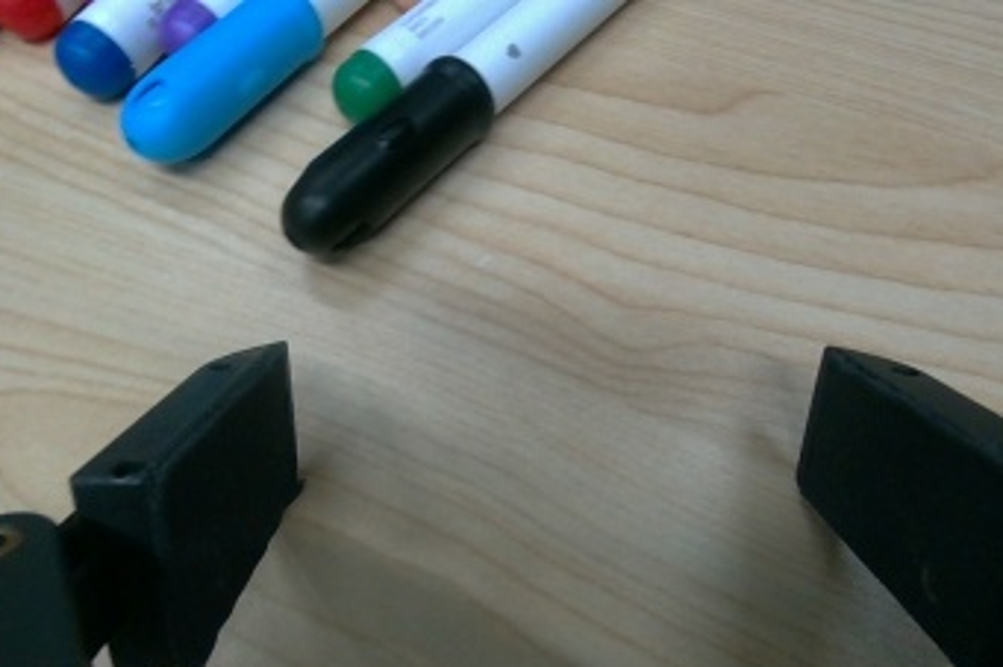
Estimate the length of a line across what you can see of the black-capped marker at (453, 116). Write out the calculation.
Real size ≈ 1.6 cm
Edges: (418, 76), (477, 142)
Size in the image = √((477 − 418)² + (142 − 76)²) = 89 px
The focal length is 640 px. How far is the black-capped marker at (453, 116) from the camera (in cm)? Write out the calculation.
Distance from the camera = focal length × real size ÷ size in the image = 640 × 1.6 ÷ 89 = 11.5 cm
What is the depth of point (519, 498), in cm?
10.0
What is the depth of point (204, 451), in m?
0.07
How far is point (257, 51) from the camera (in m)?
0.13
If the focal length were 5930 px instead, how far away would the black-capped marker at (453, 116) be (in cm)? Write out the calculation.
Distance from the camera = focal length × real size ÷ size in the image = 5930 × 1.6 ÷ 89 = 106.6 cm
